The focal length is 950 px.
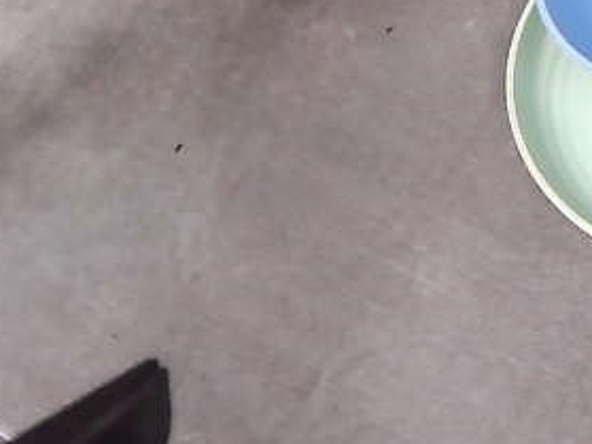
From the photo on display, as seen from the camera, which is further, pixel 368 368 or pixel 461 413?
pixel 368 368

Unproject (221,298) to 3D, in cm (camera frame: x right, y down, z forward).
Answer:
(-3.3, 3.4, 44.9)

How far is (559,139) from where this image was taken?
40.1cm

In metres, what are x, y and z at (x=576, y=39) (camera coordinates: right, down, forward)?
(0.110, -0.072, 0.364)

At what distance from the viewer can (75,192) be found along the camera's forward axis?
513 millimetres

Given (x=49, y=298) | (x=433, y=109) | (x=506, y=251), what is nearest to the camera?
(x=506, y=251)

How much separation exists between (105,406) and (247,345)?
322 millimetres

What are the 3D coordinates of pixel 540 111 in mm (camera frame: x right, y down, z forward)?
(106, -48, 407)

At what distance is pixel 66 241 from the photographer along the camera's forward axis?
0.50 m

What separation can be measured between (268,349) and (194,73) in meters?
0.17

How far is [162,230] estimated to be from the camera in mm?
480

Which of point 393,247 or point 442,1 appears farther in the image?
point 442,1

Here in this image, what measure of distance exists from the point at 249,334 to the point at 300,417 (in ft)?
0.15

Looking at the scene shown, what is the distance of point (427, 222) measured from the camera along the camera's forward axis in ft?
1.39

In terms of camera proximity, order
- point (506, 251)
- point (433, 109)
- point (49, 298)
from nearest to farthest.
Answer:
point (506, 251) → point (433, 109) → point (49, 298)

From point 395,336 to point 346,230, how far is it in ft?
0.19

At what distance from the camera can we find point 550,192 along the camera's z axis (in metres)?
0.38

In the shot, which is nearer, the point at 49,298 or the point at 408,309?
the point at 408,309

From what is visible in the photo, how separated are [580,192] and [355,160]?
0.11 meters

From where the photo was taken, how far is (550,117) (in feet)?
1.33

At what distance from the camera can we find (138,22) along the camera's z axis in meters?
0.55

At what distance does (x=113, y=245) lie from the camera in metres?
0.49

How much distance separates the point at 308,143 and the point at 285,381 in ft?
0.38
